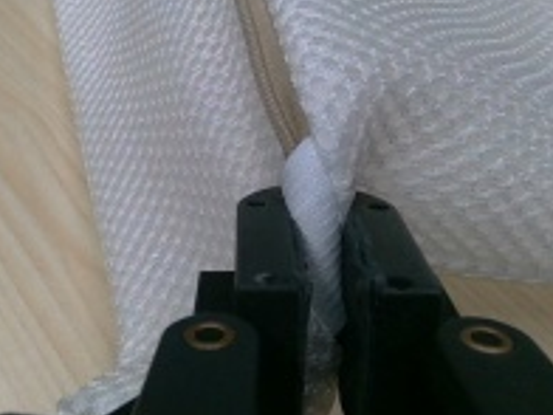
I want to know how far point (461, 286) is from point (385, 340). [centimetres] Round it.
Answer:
around 8 centimetres
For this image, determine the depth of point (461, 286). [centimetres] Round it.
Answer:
around 15 centimetres
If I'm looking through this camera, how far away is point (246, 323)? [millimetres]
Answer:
around 71 millimetres
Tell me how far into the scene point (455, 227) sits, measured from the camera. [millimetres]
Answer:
around 112 millimetres
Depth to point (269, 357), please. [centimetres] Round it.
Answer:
around 7 centimetres
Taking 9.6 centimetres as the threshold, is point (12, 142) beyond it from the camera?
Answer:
yes
